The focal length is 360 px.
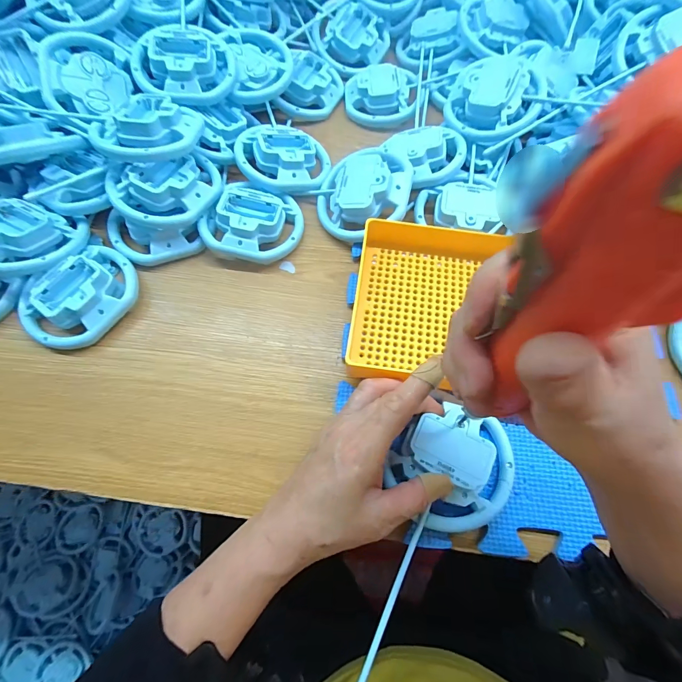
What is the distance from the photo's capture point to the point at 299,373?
325 mm

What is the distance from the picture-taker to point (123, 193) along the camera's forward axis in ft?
1.16

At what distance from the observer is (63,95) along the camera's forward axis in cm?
37.3

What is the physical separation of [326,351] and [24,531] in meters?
0.97

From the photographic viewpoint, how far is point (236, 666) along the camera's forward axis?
21.9 centimetres

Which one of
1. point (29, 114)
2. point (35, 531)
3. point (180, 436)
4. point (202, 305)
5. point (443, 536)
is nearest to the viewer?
point (443, 536)

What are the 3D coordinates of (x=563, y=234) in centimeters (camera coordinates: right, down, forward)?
(5.5, -2.6, 9.0)

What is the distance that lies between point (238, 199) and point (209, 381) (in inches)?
7.33

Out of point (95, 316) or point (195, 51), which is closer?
point (95, 316)

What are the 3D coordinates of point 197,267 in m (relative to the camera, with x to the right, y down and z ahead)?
(-0.147, -0.075, 0.372)

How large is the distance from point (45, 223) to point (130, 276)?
90 millimetres

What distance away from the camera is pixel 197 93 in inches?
15.35

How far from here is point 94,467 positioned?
287 millimetres

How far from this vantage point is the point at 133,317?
34.9cm

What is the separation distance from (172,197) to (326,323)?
19.2 centimetres

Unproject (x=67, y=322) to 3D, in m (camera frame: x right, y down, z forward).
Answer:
(-0.247, -0.017, 0.329)

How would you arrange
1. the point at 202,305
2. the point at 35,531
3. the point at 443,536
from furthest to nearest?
the point at 35,531
the point at 202,305
the point at 443,536

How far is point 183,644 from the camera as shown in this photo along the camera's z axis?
20.3 cm

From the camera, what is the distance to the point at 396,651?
0.32 m

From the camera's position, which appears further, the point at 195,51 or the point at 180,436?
the point at 195,51

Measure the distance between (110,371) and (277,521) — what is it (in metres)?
0.20

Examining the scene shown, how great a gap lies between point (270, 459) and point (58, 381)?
7.65 inches

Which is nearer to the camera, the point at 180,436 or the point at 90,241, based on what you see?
the point at 180,436
